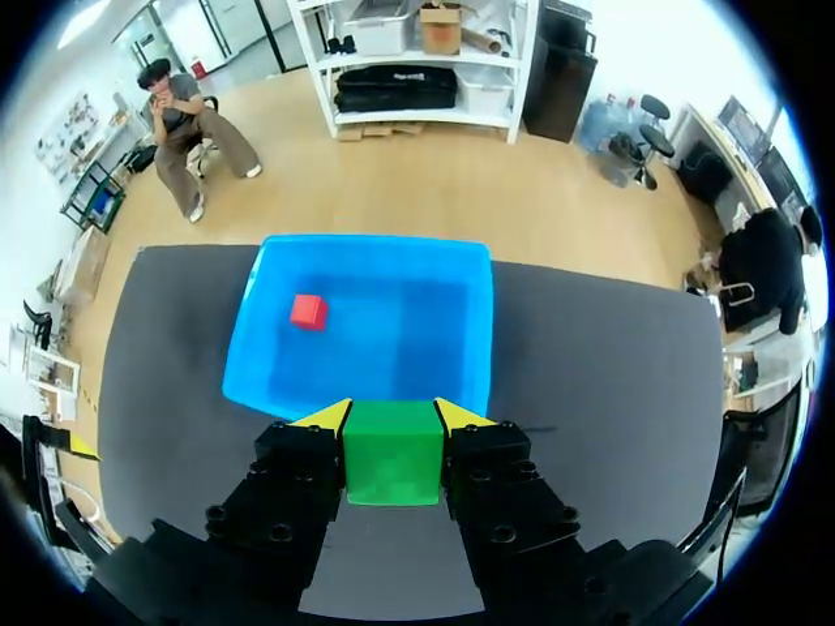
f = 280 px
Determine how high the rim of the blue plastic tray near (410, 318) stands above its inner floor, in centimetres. 7.0
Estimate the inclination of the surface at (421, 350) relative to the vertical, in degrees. 89
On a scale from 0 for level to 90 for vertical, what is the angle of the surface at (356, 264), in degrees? 82
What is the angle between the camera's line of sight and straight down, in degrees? 19
